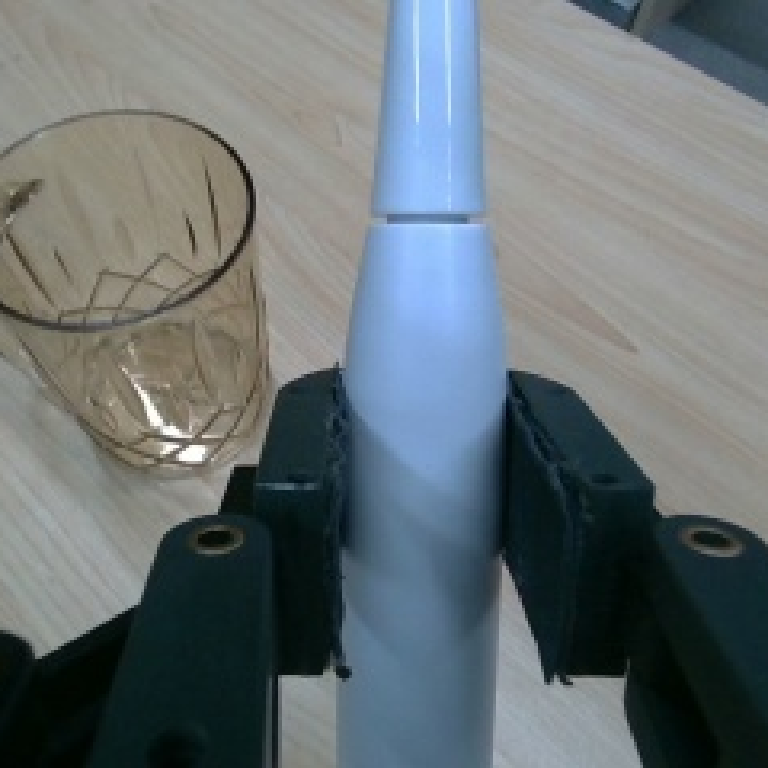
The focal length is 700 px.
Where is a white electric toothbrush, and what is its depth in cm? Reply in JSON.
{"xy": [420, 481], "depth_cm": 9.0}
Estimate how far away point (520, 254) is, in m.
0.311
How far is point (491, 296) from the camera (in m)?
0.091
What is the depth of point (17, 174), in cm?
19.7
